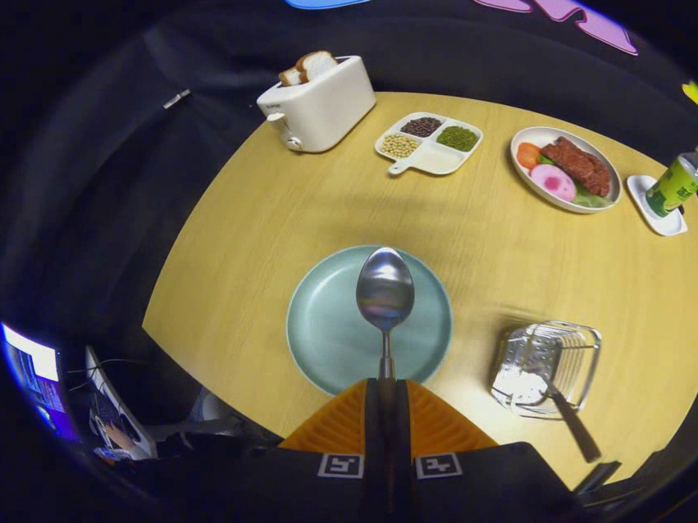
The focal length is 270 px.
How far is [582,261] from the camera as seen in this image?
10.05 inches

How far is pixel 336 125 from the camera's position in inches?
17.63

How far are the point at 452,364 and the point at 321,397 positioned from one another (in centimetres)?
16.7

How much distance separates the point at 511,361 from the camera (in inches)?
8.53

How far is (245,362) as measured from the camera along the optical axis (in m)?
0.347

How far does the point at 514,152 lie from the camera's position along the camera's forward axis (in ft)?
1.108

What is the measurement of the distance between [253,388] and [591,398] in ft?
1.473

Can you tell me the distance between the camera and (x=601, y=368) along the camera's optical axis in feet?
0.617

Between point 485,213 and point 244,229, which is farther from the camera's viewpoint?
point 244,229

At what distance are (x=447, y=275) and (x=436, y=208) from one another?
0.117 meters

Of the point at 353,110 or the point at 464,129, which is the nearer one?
the point at 464,129

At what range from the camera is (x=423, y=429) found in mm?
82

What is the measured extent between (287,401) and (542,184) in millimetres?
508

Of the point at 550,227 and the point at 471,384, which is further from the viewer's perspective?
the point at 550,227

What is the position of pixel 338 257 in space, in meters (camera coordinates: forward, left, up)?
(0.340, 0.014, 0.005)

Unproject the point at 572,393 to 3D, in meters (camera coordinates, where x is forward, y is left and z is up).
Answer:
(0.194, -0.254, -0.175)

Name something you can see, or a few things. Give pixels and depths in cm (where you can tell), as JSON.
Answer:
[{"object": "bottle", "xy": [677, 183]}, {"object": "lit screen", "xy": [33, 372]}, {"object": "plate", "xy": [326, 334], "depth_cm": 32.1}, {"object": "spoon", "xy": [385, 299]}, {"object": "small coaster", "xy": [669, 225]}, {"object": "wire holder", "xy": [546, 368]}]

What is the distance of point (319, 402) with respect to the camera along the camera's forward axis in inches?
11.42
